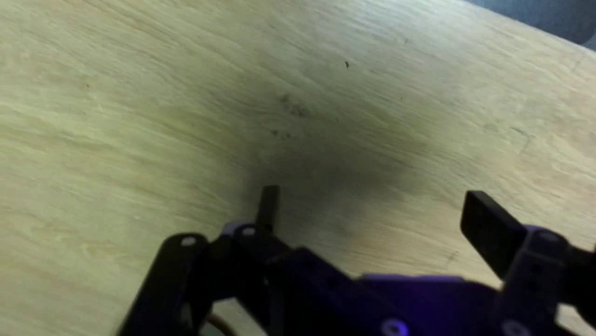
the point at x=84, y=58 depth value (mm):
279
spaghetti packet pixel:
No spaghetti packet in view
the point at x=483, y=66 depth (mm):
256
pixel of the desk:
x=140, y=153
